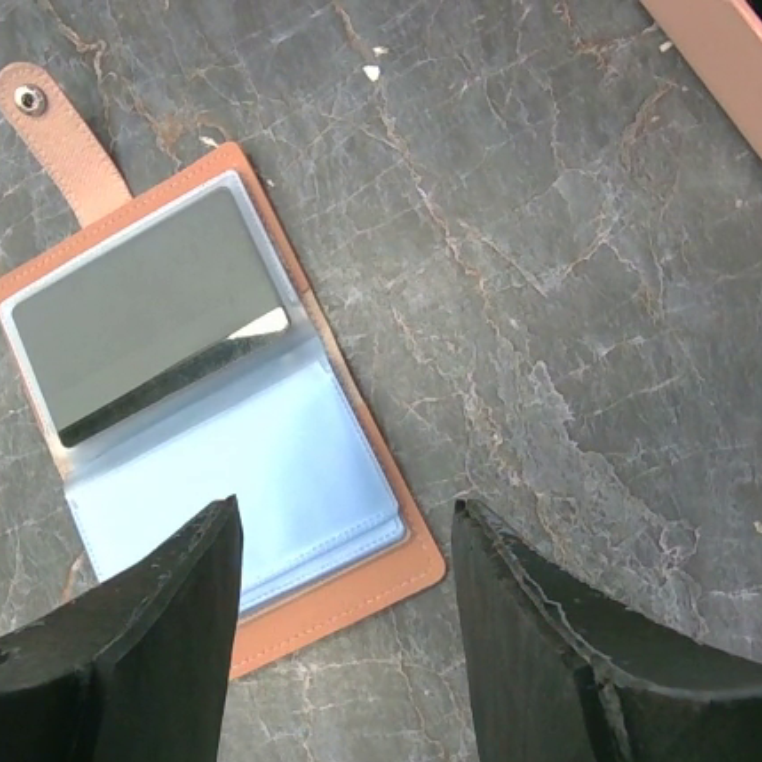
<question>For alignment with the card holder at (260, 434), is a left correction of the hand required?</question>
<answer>Yep</answer>
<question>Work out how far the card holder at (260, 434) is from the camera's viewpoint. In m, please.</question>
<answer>~0.238 m</answer>
